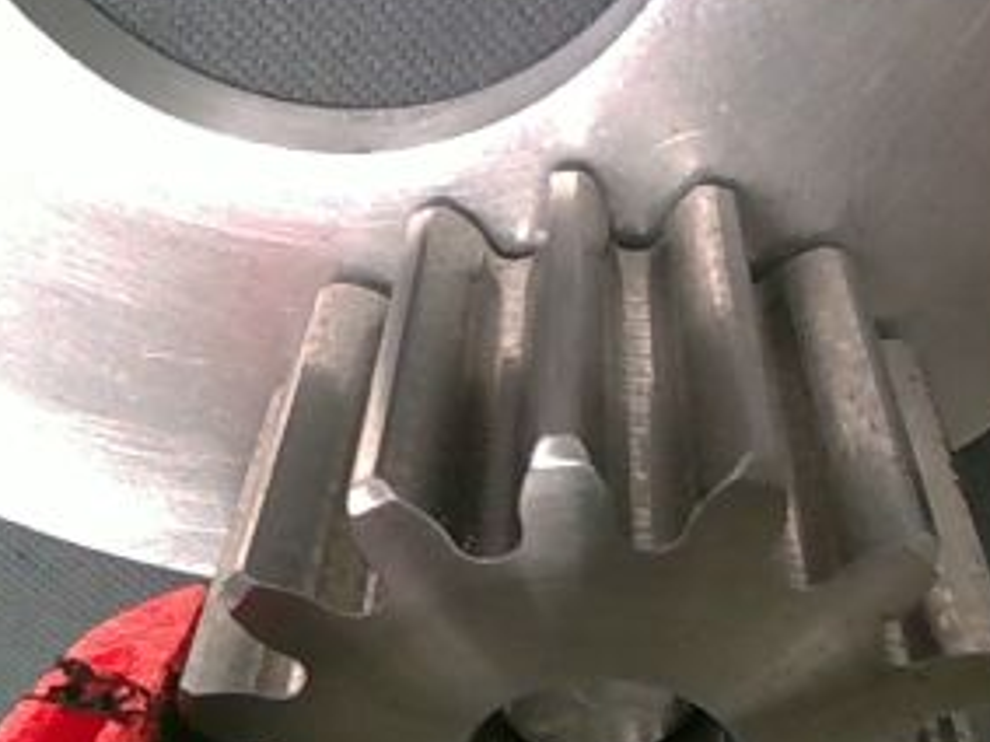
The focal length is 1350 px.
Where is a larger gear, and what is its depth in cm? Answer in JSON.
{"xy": [610, 600], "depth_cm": 7.2}
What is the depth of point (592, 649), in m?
0.074
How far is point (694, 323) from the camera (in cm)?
8.2
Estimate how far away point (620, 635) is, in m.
0.073
